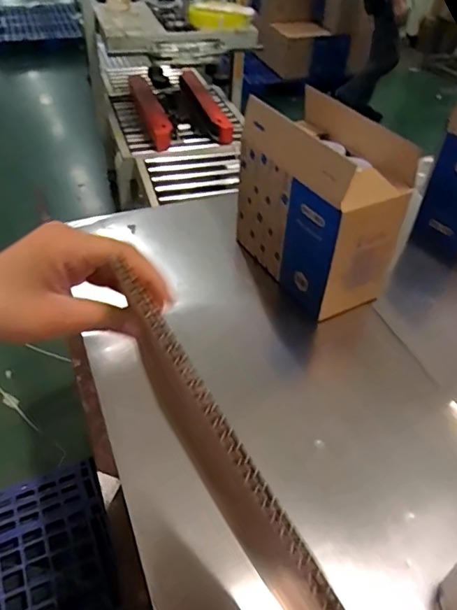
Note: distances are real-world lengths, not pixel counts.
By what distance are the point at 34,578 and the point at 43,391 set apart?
825 millimetres

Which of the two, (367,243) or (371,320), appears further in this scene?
(371,320)

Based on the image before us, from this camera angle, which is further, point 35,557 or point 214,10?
point 214,10

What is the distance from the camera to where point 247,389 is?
125.6cm

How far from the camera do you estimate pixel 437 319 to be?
62.58 inches

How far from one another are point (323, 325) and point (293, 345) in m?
0.111

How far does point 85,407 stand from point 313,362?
597 mm

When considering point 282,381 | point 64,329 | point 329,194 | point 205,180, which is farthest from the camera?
point 205,180

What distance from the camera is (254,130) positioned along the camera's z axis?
4.111ft

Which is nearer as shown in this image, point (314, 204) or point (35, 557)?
point (314, 204)

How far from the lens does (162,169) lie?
7.978 feet

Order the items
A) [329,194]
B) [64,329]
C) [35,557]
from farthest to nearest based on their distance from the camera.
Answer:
[35,557], [329,194], [64,329]

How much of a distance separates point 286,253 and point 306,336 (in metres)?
0.236

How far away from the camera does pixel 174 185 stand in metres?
2.360

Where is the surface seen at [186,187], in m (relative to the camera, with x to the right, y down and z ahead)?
(-0.202, -0.568, 2.343)

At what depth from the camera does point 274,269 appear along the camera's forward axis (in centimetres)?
134.3

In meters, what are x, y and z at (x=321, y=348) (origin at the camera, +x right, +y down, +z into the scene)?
(0.235, 0.111, 1.226)

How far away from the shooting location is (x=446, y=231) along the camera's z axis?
1474 mm

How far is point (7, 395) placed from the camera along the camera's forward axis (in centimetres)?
201.4

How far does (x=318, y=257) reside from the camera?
1.140 metres

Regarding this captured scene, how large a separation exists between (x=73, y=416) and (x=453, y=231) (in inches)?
63.19

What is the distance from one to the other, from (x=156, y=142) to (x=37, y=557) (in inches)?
75.87

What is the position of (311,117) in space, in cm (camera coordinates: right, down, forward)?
(22.5, -51.1, 131.5)
